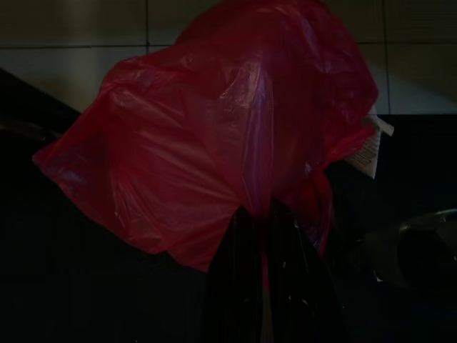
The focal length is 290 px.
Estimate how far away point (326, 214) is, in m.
0.129
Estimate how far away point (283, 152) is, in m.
0.112
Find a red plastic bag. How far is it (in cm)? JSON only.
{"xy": [223, 121], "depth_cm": 10.6}
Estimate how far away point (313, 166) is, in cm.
12.8
